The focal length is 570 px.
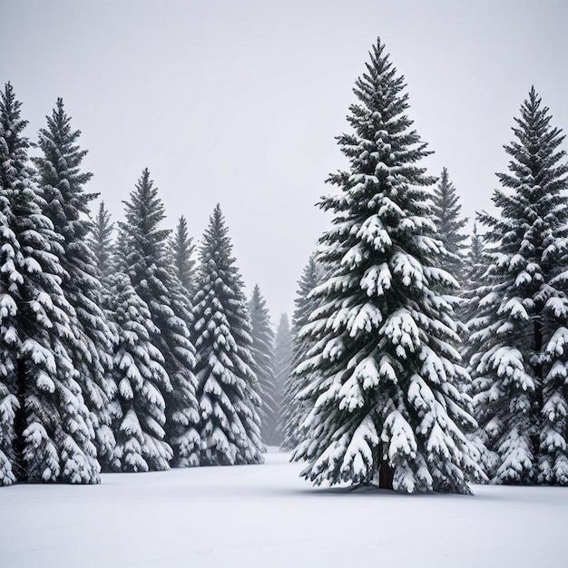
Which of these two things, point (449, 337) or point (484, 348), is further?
point (484, 348)

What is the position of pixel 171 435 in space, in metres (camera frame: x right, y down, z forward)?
(-7.00, 9.36, 35.47)

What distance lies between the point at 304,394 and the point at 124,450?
14994 mm

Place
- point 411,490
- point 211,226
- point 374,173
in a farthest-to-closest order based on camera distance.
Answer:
1. point 211,226
2. point 374,173
3. point 411,490

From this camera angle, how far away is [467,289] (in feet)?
116

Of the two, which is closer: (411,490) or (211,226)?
(411,490)

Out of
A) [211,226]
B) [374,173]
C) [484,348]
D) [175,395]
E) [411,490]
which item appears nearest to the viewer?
[411,490]

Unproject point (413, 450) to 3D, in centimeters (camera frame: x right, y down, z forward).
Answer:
(377, 486, 1670)

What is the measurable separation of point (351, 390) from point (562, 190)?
16186 millimetres

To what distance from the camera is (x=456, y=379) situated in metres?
19.4

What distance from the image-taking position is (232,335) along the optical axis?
4150 cm

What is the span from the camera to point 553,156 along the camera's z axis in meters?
24.7

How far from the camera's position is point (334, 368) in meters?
19.3

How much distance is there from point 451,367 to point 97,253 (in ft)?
116

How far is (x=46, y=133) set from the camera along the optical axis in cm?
2636

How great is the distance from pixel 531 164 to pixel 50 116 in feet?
72.1

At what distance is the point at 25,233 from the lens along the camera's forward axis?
21.4 metres

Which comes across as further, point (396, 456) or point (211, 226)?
point (211, 226)

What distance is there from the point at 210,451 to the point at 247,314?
10.3m

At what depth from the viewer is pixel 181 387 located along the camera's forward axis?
35250mm

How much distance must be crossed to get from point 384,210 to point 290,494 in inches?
370

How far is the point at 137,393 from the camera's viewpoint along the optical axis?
102 ft

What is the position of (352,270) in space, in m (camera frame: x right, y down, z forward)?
(2.37, -0.46, 19.84)
